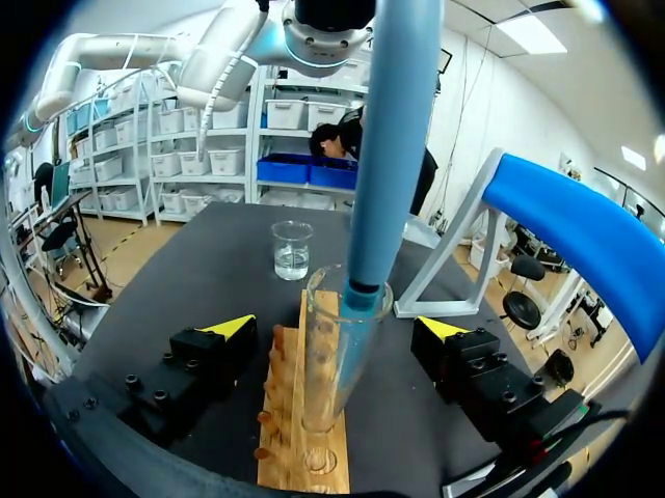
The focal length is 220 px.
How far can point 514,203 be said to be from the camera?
16.7 cm

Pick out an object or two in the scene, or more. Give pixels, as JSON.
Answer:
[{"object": "glass test tube", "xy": [330, 354]}, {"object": "rack", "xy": [309, 437]}]

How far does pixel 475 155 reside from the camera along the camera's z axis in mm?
2114

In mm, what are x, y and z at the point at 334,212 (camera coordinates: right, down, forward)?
(-9, -90, 642)

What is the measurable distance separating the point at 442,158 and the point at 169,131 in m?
2.83

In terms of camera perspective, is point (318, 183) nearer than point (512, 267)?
No

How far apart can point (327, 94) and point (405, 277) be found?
1938 millimetres

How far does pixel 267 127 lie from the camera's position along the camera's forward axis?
4.969 feet

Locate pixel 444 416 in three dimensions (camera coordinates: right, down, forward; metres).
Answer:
(0.124, 0.201, 0.170)

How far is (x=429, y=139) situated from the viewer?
80.04 inches

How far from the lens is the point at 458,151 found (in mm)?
2101

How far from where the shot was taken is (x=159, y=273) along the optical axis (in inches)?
11.87

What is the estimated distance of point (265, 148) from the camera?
1.88 meters

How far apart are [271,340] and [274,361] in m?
0.05

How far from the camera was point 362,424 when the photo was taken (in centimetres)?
16.7

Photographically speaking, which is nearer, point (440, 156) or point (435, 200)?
point (440, 156)

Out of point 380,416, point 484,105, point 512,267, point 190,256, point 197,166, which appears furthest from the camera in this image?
point 484,105

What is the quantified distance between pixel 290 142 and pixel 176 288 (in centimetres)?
206.7
